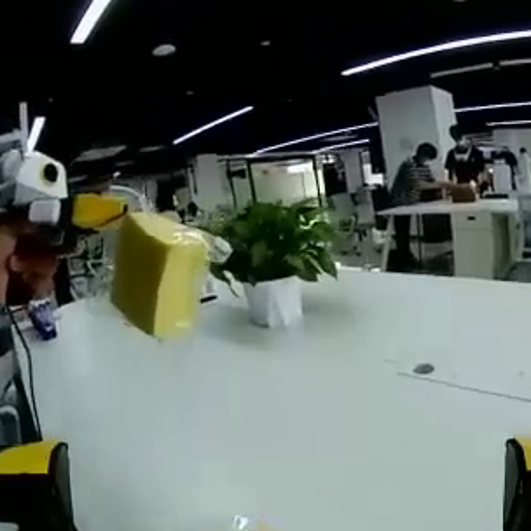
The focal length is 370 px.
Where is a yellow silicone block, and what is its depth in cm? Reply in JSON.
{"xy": [158, 273], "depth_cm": 25.7}
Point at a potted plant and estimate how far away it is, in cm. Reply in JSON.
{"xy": [276, 261], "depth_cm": 88.6}
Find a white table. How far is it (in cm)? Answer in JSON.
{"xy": [495, 467], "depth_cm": 36.1}
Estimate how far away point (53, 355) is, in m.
0.972
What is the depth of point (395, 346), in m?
0.740
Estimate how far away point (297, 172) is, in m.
5.530
